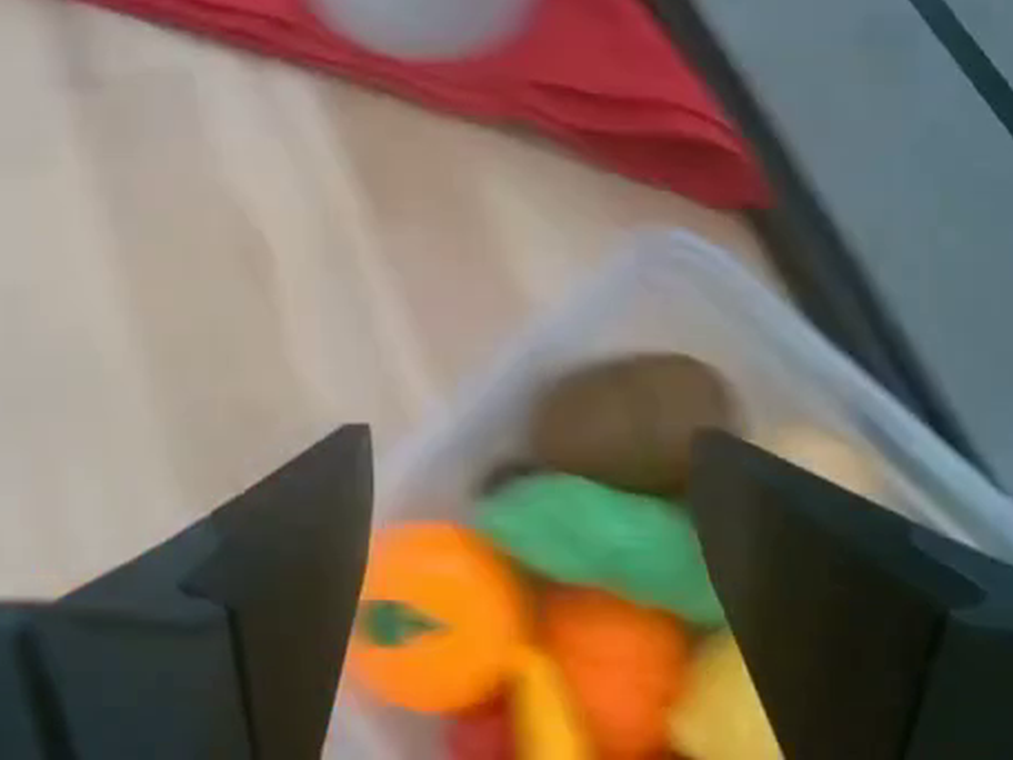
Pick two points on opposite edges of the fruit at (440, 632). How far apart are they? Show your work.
Real size ≈ 4.8 cm
Edges: (426, 712), (459, 528)
Apparent size = sqrt((459 - 426)^2 + (712 - 528)^2) = 187 px
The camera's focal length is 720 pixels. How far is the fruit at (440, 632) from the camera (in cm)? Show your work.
Distance from the camera = focal length * real size / apparent size = 720 * 4.8 / 187 = 18.5 cm
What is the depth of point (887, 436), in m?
0.201
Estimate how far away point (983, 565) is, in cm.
6.5
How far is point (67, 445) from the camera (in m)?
0.243
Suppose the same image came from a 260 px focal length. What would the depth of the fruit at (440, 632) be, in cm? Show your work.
Distance from the camera = focal length * real size / apparent size = 260 * 4.8 / 187 = 6.7 cm
